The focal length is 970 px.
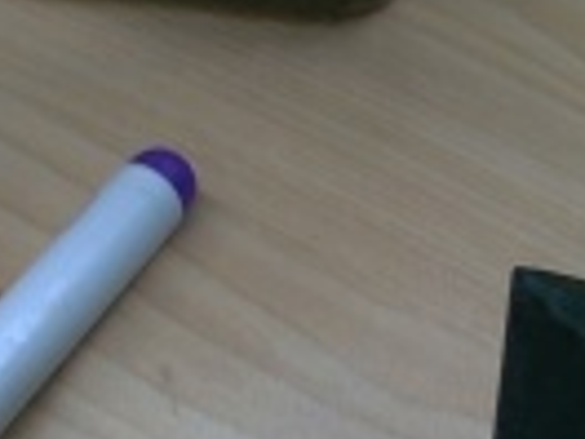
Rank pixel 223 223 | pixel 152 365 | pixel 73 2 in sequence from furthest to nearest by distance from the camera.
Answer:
pixel 73 2 > pixel 223 223 > pixel 152 365

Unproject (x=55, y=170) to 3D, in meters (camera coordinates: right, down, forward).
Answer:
(-0.047, -0.010, 0.188)

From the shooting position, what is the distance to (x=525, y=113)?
22.1cm

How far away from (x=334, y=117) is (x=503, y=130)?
1.44 inches

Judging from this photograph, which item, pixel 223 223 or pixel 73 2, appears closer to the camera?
pixel 223 223

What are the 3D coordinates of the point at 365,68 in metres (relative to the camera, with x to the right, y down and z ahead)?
(0.015, -0.033, 0.221)

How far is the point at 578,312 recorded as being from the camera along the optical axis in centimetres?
9.1

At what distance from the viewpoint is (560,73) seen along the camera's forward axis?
231mm

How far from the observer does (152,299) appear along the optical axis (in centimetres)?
17.3

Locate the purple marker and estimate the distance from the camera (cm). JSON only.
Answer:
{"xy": [77, 290], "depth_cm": 16.0}

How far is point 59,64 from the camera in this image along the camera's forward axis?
20.6 centimetres

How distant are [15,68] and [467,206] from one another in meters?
0.099

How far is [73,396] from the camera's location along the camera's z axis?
0.518 ft

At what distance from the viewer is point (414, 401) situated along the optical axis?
17.0 centimetres

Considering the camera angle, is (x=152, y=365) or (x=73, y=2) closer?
(x=152, y=365)

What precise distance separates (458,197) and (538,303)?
0.357 feet

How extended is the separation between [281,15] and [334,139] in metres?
0.039

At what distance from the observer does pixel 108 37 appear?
21.4 cm
